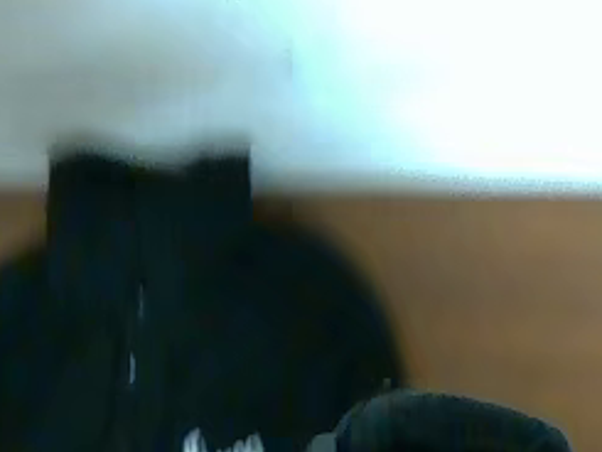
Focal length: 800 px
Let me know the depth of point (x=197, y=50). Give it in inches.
~15.0 in
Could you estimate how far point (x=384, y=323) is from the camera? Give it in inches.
~17.8 in
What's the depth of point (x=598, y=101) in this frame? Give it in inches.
~14.3 in
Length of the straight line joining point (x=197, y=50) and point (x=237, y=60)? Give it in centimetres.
~1.9 cm
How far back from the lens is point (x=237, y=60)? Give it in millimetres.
~385 mm
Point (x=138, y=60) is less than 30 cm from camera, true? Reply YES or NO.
NO
